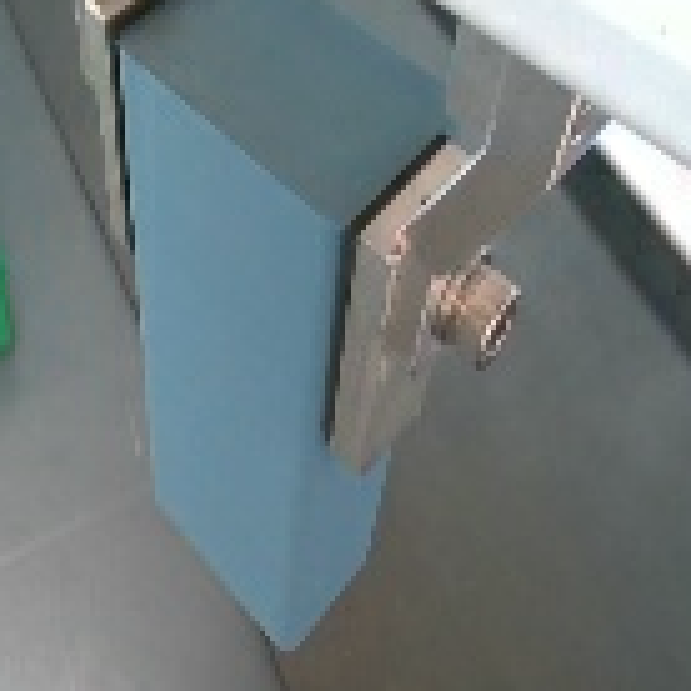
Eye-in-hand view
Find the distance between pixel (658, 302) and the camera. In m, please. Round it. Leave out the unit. 0.33
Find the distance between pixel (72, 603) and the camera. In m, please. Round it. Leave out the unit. 0.39
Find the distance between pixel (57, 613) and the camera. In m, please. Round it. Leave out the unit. 0.38
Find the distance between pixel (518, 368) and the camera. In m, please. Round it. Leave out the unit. 0.35
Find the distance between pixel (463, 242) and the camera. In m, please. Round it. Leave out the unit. 0.11
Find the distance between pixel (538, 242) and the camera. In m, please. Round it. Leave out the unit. 0.35
